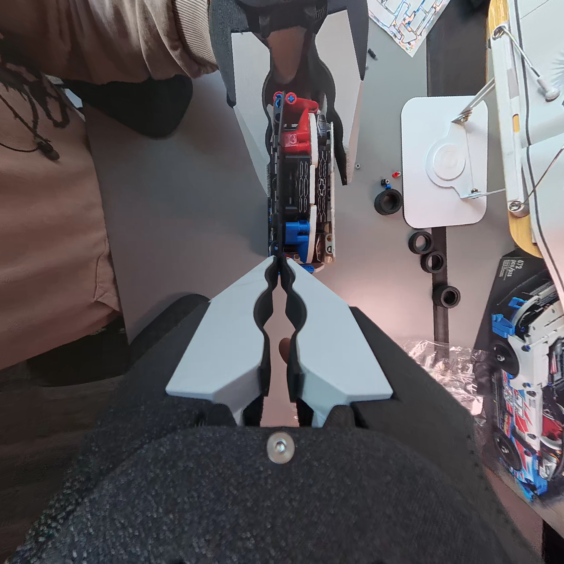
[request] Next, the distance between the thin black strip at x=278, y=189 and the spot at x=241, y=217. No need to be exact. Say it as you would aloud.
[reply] two hundred seventy-five millimetres
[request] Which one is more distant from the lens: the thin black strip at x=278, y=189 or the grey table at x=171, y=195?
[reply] the grey table
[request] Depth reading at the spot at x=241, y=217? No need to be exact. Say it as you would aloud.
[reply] four hundred fifteen millimetres
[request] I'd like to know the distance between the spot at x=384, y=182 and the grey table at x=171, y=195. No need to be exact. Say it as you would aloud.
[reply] three hundred seventy-four millimetres
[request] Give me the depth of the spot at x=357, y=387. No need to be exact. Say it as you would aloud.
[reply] sixty-five millimetres
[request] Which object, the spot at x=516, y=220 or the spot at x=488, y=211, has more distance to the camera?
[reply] the spot at x=488, y=211
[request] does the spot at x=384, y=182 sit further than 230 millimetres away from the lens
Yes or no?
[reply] yes
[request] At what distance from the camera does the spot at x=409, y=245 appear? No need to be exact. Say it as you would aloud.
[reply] four hundred forty-eight millimetres
